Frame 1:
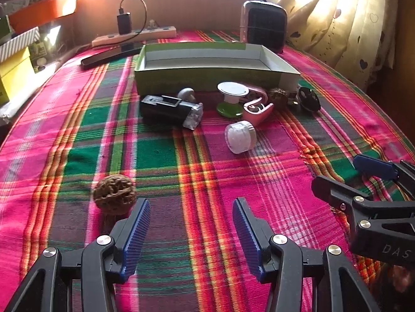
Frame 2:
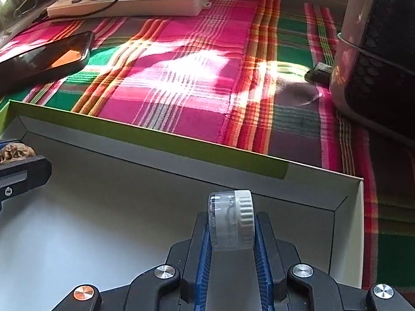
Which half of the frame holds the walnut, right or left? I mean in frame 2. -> Left
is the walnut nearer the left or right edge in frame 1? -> Right
